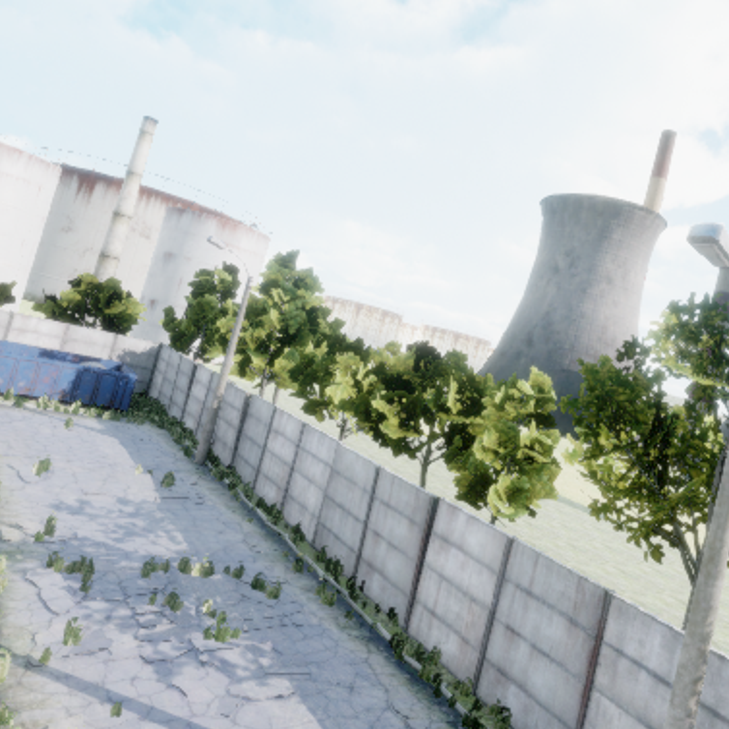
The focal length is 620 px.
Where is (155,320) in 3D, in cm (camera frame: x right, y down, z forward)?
(-2414, -555, 7539)

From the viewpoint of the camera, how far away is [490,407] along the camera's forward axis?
22374 mm

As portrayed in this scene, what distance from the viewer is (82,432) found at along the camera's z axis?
30.8m

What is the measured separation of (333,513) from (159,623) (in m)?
7.52

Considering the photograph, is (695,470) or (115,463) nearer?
(695,470)

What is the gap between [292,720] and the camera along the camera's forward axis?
1289 centimetres

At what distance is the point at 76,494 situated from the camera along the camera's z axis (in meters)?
22.5

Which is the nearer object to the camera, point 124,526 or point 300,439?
point 124,526

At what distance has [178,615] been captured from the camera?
51.9ft

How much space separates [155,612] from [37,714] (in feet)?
13.6

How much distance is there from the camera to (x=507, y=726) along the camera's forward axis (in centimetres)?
1397

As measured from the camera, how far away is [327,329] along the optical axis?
41035 mm

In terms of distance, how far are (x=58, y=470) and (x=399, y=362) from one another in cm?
1350

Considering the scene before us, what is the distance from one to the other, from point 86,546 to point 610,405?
14649 millimetres

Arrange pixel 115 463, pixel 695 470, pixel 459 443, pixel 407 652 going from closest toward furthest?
pixel 695 470, pixel 407 652, pixel 459 443, pixel 115 463

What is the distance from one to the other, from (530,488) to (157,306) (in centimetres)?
6187

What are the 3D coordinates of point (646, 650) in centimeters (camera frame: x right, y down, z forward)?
(539, 538, 1179)

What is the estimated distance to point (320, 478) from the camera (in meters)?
23.2

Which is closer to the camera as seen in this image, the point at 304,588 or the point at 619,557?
the point at 304,588

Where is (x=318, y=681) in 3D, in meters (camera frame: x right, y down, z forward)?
(-0.91, 6.86, 14.40)

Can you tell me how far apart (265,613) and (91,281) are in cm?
3498

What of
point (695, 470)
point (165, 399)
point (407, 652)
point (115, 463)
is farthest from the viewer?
point (165, 399)

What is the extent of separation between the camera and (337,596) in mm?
19036
